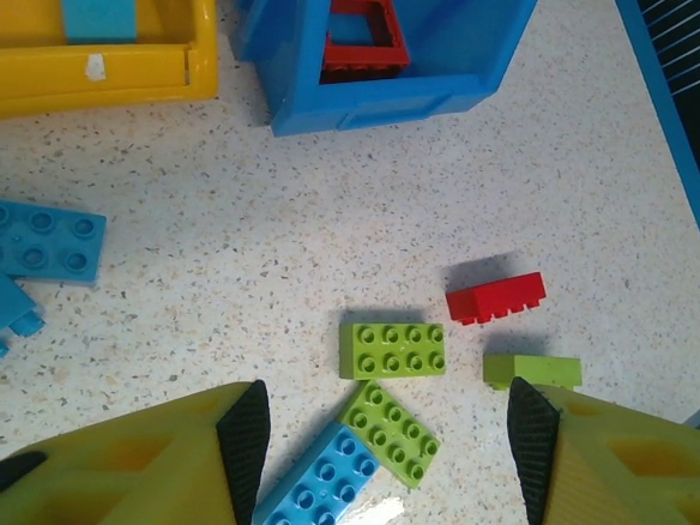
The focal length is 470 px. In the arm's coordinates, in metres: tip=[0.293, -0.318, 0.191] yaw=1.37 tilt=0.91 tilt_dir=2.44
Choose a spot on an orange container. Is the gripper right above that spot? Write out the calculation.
Orange container: at (109, 70)
Going straight down, the gripper lands at: (213, 387)
Error right in the image ≈ -0.070 m
Error up in the image ≈ 0.141 m
Image right, in the arm's axes = (cos(yaw), sin(yaw)) = (cos(1.37), sin(1.37)) = (0.199, 0.980)
Image up, in the arm's axes = (-sin(yaw), cos(yaw)) = (-0.980, 0.199)
Move = error right × image right + error up × image up = -0.070 × (0.199, 0.980) + 0.141 × (-0.980, 0.199) = (-0.152, -0.041) m
Target = tip + move = (0.293, -0.318) + (-0.152, -0.041) = (0.141, -0.359) m
Distance to move = √((-0.152)² + (-0.041)²) = 0.157 m
Lined up (within 0.02 m)? 0.157 ≥ 0.02, so no
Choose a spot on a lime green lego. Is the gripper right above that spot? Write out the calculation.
Lime green lego: at (388, 432)
Going straight down, the gripper lands at: (213, 387)
Error right in the image ≈ 0.098 m
Error up in the image ≈ -0.025 m
Image right, in the arm's axes = (cos(yaw), sin(yaw)) = (cos(1.37), sin(1.37)) = (0.199, 0.980)
Image up, in the arm's axes = (-sin(yaw), cos(yaw)) = (-0.980, 0.199)
Move = error right × image right + error up × image up = 0.098 × (0.199, 0.980) + (-0.025) × (-0.980, 0.199) = (0.044, 0.091) m
Target = tip + move = (0.293, -0.318) + (0.044, 0.091) = (0.337, -0.227) m
Distance to move = √(0.044² + 0.091²) = 0.101 m
Lined up (within 0.02 m)? 0.101 ≥ 0.02, so no
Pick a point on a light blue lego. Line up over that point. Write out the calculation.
Light blue lego: at (314, 486)
Going straight down, the gripper lands at: (213, 387)
Error right in the image ≈ 0.050 m
Error up in the image ≈ -0.048 m
Image right, in the arm's axes = (cos(yaw), sin(yaw)) = (cos(1.37), sin(1.37)) = (0.199, 0.980)
Image up, in the arm's axes = (-sin(yaw), cos(yaw)) = (-0.980, 0.199)
Move = error right × image right + error up × image up = 0.050 × (0.199, 0.980) + (-0.048) × (-0.980, 0.199) = (0.057, 0.039) m
Target = tip + move = (0.293, -0.318) + (0.057, 0.039) = (0.350, -0.279) m
Distance to move = √(0.057² + 0.039²) = 0.069 m
Already lined up (within 0.02 m)? 0.069 ≥ 0.02, so no
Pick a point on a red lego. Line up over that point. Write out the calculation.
Red lego: at (495, 297)
Going straight down, the gripper lands at: (213, 387)
Error right in the image ≈ 0.165 m
Error up in the image ≈ 0.056 m
Image right, in the arm's axes = (cos(yaw), sin(yaw)) = (cos(1.37), sin(1.37)) = (0.199, 0.980)
Image up, in the arm's axes = (-sin(yaw), cos(yaw)) = (-0.980, 0.199)
Move = error right × image right + error up × image up = 0.165 × (0.199, 0.980) + 0.056 × (-0.980, 0.199) = (-0.022, 0.173) m
Target = tip + move = (0.293, -0.318) + (-0.022, 0.173) = (0.271, -0.145) m
Distance to move = √((-0.022)² + 0.173²) = 0.174 m
Already lined up (within 0.02 m)? 0.174 ≥ 0.02, so no
